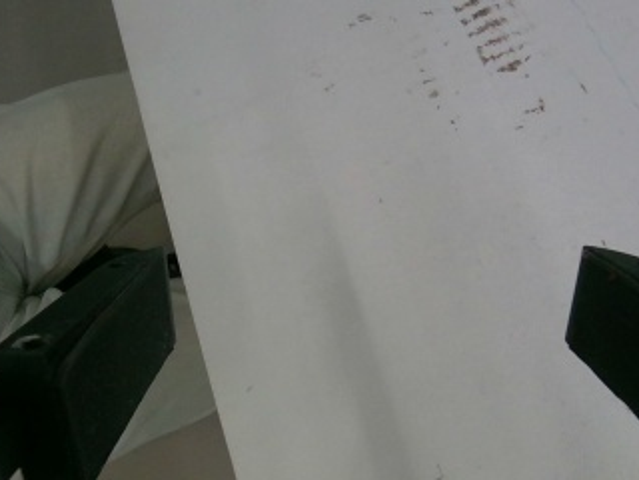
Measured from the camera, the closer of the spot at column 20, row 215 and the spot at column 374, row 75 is the spot at column 374, row 75.
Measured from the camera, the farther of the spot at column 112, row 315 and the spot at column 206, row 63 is the spot at column 206, row 63.
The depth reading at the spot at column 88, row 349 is 2.5 in.
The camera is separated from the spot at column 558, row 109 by 10.5 in.
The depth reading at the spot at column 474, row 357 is 9.2 in.
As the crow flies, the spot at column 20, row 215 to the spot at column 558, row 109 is 18.3 in.
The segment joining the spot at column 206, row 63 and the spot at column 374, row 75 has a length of 4.4 in.
